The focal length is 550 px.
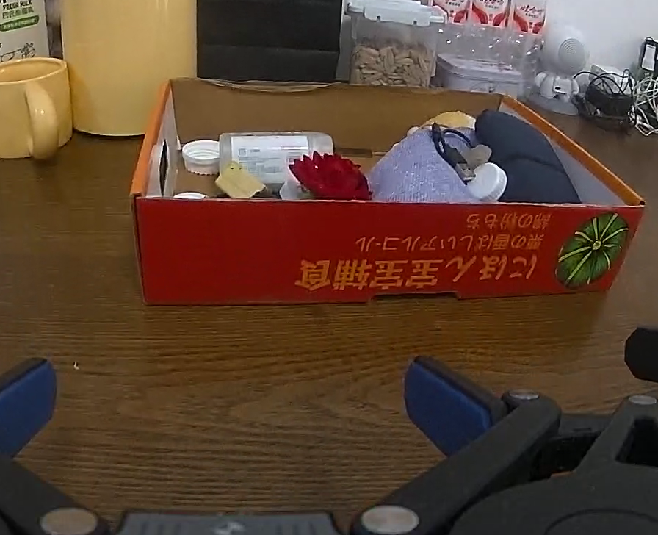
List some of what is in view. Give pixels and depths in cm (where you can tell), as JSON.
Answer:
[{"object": "dark blue case", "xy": [526, 167], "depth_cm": 36.5}, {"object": "purple cloth pouch", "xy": [416, 181], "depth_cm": 33.9}, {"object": "yellow jug", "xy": [129, 9], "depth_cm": 43.4}, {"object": "clear bottle", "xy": [272, 156]}, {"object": "red flower", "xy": [329, 178], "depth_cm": 33.6}, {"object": "red cardboard box", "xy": [382, 251], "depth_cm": 30.4}]

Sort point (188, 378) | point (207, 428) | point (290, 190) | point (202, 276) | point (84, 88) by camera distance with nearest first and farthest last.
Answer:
point (207, 428), point (188, 378), point (202, 276), point (290, 190), point (84, 88)

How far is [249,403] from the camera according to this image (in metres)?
0.256

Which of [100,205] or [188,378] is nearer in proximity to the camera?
[188,378]

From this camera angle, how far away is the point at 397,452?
9.53 inches

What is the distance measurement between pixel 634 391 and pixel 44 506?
319mm

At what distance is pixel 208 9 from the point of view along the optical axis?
0.579 meters

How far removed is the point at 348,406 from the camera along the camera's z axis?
0.859 ft

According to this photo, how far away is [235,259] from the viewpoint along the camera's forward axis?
11.40 inches

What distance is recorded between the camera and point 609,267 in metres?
0.355

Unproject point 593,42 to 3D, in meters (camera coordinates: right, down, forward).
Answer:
(0.452, -0.352, 0.775)

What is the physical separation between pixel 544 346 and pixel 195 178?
0.969ft

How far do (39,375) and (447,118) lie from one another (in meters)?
0.432

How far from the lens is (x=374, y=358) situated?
29.1 centimetres

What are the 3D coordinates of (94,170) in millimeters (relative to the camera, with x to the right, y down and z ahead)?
(-202, -84, 439)

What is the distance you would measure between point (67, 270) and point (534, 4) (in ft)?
2.302

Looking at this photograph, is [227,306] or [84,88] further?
[84,88]

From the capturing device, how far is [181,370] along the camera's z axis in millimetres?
266
